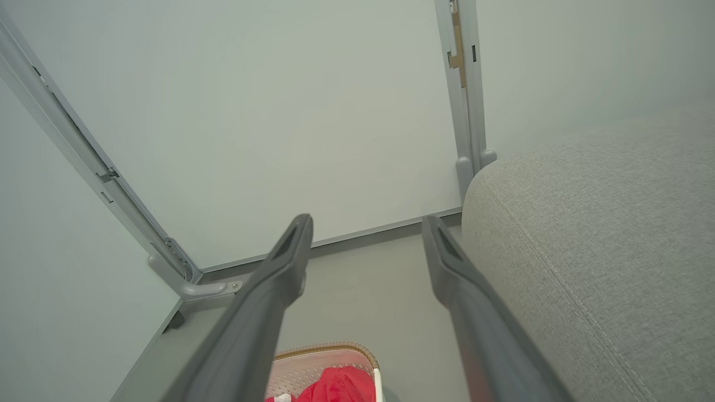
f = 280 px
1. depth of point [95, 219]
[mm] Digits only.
669
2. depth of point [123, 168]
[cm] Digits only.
79.1
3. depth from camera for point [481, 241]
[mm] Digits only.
419
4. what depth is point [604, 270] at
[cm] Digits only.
24.3
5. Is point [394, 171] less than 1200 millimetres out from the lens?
Yes
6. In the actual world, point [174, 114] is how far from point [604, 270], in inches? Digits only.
35.5
